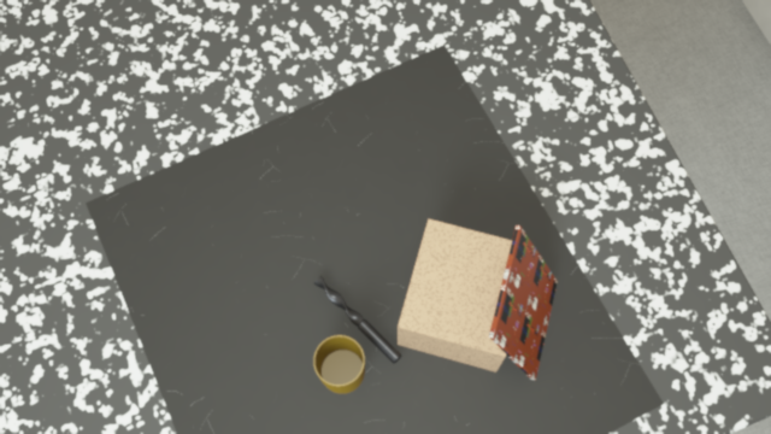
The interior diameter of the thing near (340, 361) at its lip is 0.04 metres.
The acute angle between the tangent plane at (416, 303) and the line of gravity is 90°.
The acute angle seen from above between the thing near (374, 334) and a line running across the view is 45°.
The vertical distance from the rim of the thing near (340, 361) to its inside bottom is 0.05 metres.
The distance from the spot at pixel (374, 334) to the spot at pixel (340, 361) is 0.04 metres.
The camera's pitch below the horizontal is 69°.
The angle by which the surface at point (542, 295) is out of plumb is 25°.
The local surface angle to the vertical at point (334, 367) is 90°.
